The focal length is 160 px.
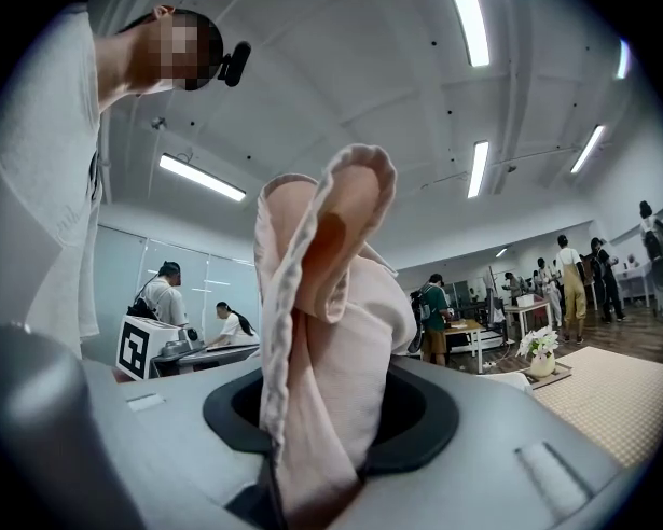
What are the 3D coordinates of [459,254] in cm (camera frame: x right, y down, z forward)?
(278.9, -23.1, 301.0)

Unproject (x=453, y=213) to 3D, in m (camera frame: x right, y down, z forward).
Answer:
(2.857, -1.210, 3.221)

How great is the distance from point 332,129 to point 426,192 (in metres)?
2.495

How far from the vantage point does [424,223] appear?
3.600m

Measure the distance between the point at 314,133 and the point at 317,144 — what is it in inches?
8.28

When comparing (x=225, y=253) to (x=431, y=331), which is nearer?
(x=431, y=331)

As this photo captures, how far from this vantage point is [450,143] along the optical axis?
6.673ft

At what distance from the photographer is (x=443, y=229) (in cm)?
330.6

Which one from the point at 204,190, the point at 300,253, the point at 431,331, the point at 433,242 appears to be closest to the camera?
the point at 300,253

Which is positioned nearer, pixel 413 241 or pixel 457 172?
pixel 457 172

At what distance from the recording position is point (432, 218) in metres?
3.503

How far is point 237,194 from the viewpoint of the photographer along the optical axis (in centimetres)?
194.1

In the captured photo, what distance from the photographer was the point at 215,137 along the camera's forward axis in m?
1.728

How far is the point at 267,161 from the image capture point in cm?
235.4

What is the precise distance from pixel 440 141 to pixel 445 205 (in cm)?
172.4

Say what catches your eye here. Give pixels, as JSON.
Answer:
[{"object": "cloth", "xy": [319, 399]}]

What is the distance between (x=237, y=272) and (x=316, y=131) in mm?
2804

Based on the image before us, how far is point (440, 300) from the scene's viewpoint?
1925mm
